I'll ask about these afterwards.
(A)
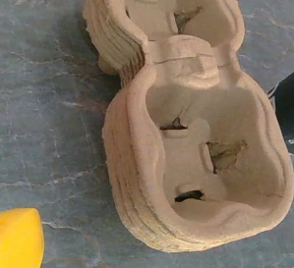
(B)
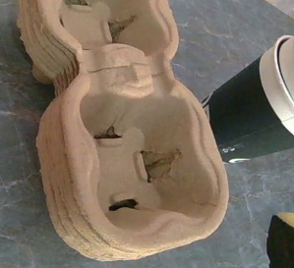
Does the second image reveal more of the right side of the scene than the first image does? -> Yes
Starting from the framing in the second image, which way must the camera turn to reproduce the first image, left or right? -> Left
